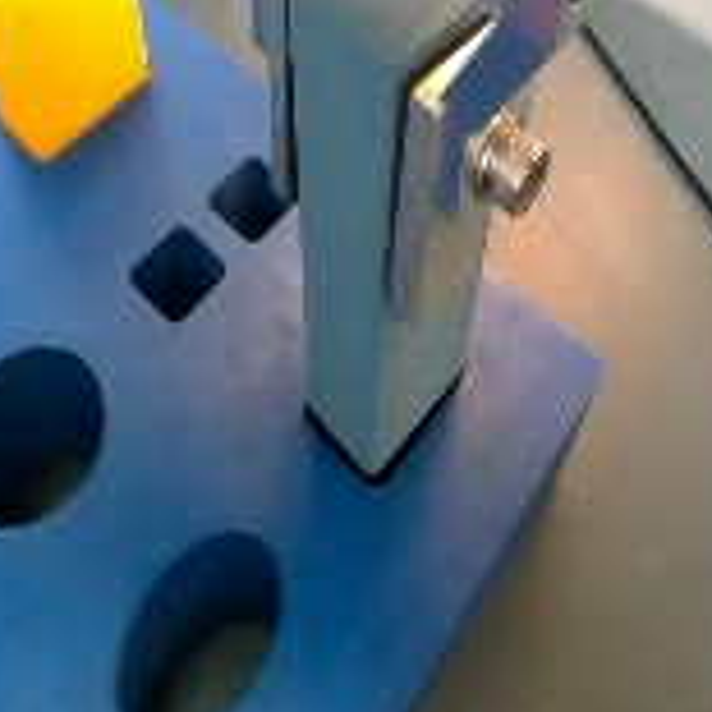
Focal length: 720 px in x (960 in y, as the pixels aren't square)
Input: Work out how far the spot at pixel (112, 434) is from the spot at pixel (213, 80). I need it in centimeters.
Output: Roughly 11.3 cm.
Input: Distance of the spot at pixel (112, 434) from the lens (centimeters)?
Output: Roughly 19.2 cm.
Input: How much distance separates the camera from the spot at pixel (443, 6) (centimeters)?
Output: Roughly 12.3 cm.
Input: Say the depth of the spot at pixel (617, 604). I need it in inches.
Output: Roughly 9.2 in.
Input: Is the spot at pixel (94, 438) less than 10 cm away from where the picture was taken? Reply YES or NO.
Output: NO.
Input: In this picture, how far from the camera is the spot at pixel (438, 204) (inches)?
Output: Roughly 5.1 in.
